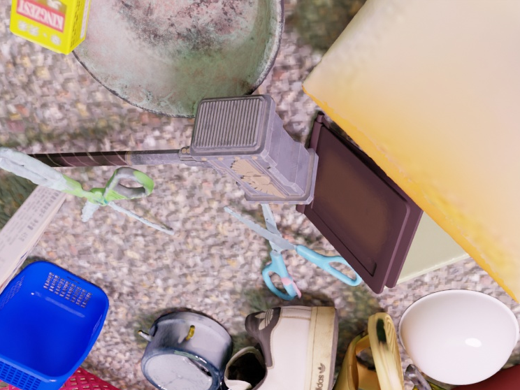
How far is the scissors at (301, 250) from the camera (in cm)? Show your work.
Edge pixels: (224, 207), (362, 281)
Physical size parallel to the image plane ≈ 13.4 cm
Size in the image = √((362 - 224)² + (281 - 207)²) = 157 px
Focal length ≈ 640 px
Distance from the camera = focal length × physical size / size in the image = 640 × 13.4 / 157 = 54.6 cm
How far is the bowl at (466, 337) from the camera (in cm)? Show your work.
Edge pixels: (399, 336), (519, 336)
Physical size parallel to the image plane ≈ 11.0 cm
Size in the image = 519 - 399 = 120 px
Distance from the camera = focal length × physical size / size in the image = 640 × 11.0 / 120 = 58.7 cm
